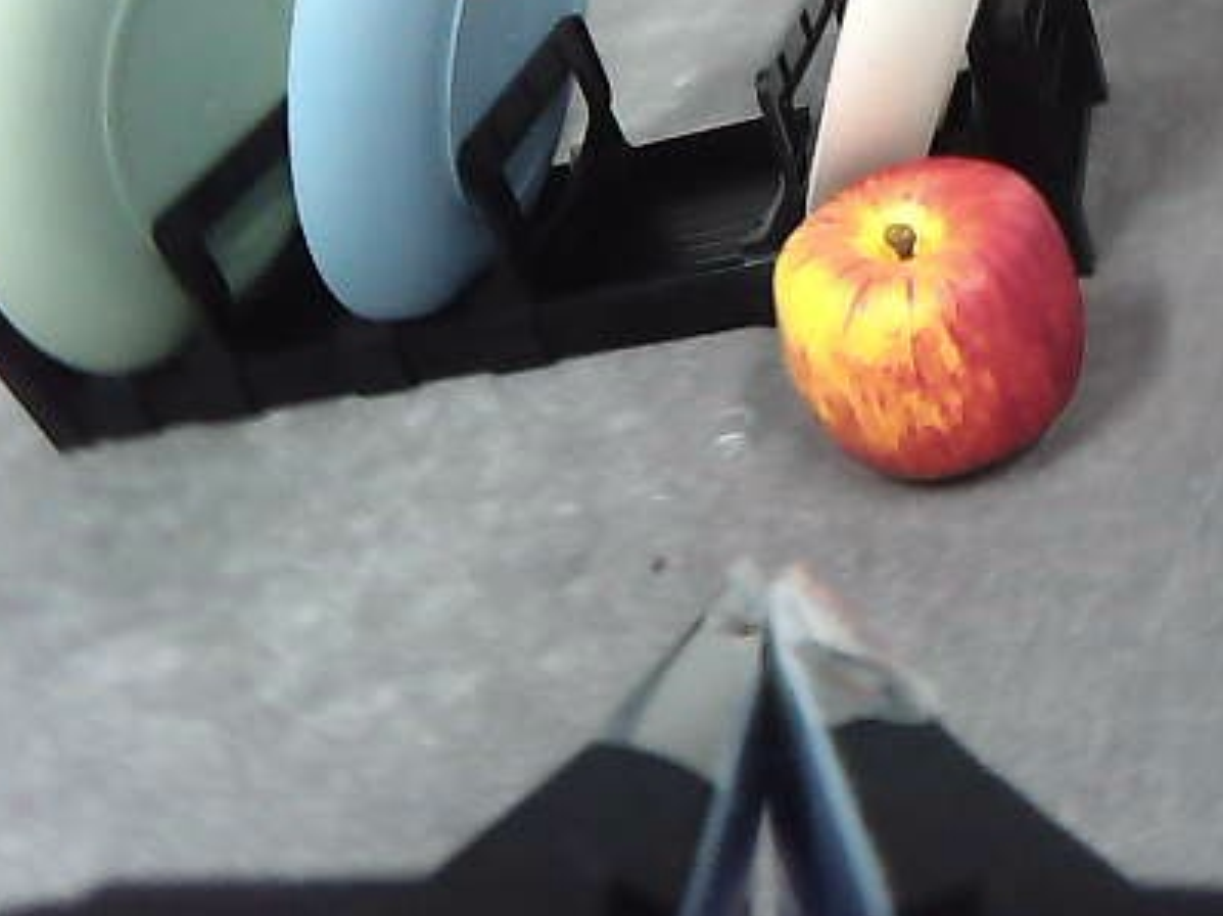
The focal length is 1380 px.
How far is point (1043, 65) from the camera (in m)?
0.38
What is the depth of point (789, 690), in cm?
10.5
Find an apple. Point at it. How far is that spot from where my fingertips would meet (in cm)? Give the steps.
Where the fingertips would meet: pixel (768, 614), depth ≈ 13.4 cm
Apple: pixel (924, 292), depth ≈ 29.5 cm
Forward = object depth − fingertip depth = 29.5 − 13.4 = 16.1 cm
Right of the fingertips ≈ 3.3 cm
Down from the fingertips ≈ -3.8 cm
Straight-line distance = √(forward² + right² + down²) = √(16.1² + 3.3² + (-3.8)²) = 16.9 cm
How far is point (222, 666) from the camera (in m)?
0.38
